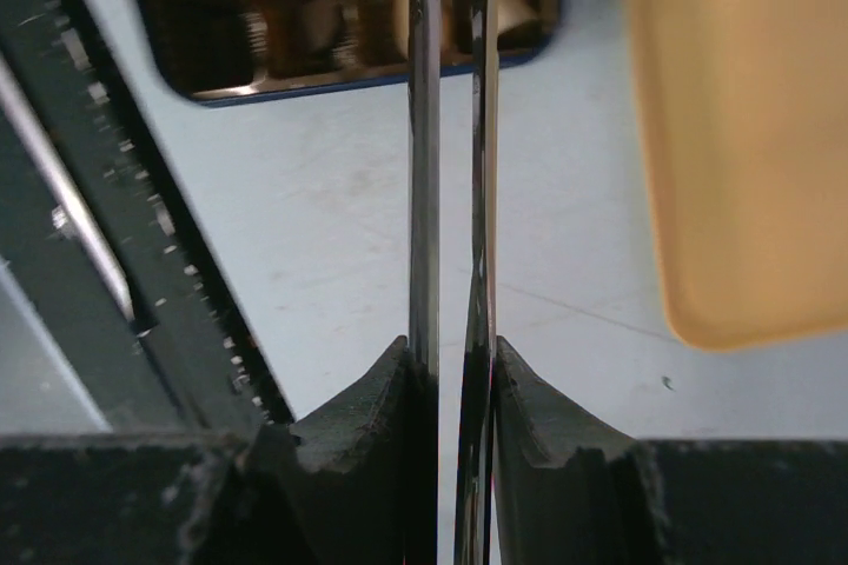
1. Which way should the end effector shift to line up with the yellow tray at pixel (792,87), left or right?
right
2. find the forward offset of the yellow tray from the fingertips along the approach axis
Measure in cm. Digits only.
16.1
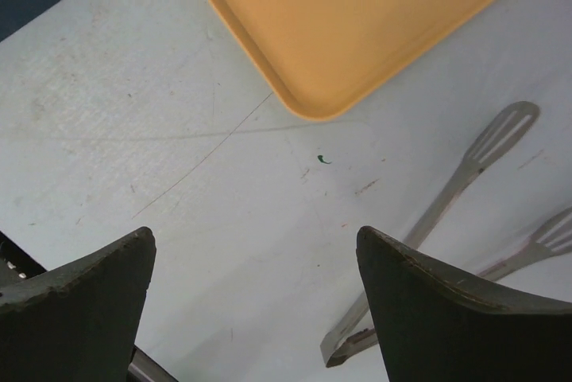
3. Which way should the end effector shift to line up with the yellow tray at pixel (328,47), left or right?
right
4. find the forward offset of the yellow tray from the fingertips along the approach axis
Measure in cm. Digits only.
16.6
